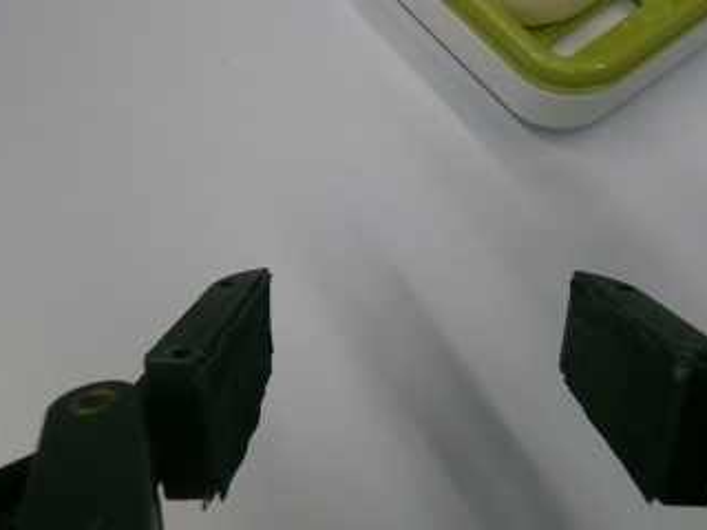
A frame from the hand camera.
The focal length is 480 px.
Between point <668, 171> and point <100, 471>, which is at greater depth?
[A] point <100, 471>
[B] point <668, 171>
B
Find the real distance, not the image one, between point <100, 471> and point <294, 482>.
[A] 409 millimeters
[B] 111 millimeters
[C] 213 millimeters
[D] 58 millimeters
B
point <493, 493> vs point <595, 195>, which is further away
[A] point <595, 195>
[B] point <493, 493>
A
Distance of point <294, 482> from the lens?
[A] 78 millimeters
[B] 151 millimeters
B
